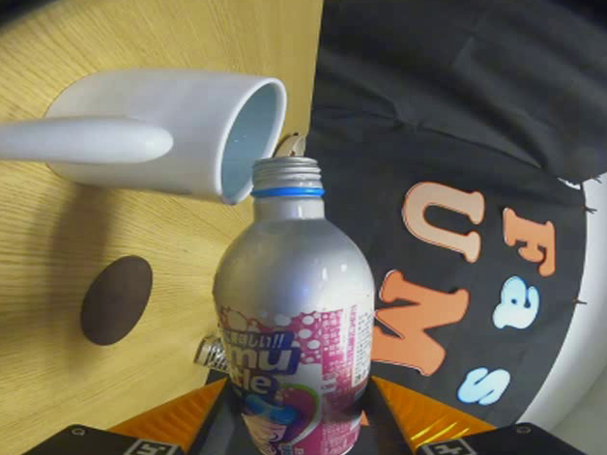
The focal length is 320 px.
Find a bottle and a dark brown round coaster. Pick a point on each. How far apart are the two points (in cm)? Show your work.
Bottle: pixel (297, 317), depth: about 10.4 cm
Dark brown round coaster: pixel (117, 299), depth: about 27.2 cm
Offset in the image plane: about 17.2 cm
Depth offset = 27.2 - 10.4 = 16.8 cm
Total distance = sqrt(offset in the image plane^2 + depth offset^2) = sqrt(17.2^2 + 16.8^2) = 24.0 cm
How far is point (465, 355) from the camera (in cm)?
82.9
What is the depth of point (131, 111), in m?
0.102
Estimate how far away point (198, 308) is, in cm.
54.5
